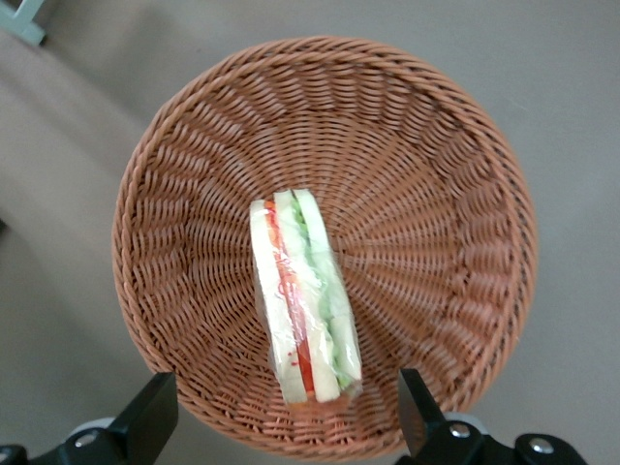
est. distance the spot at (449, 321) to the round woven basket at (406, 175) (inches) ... 4.6
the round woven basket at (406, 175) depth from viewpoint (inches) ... 11.3
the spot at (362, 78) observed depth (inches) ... 10.1
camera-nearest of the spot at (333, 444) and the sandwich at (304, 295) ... sandwich at (304, 295)
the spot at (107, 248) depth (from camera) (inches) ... 13.0
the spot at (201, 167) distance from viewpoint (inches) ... 11.7
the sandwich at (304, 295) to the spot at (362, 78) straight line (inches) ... 6.0
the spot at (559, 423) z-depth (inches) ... 12.2
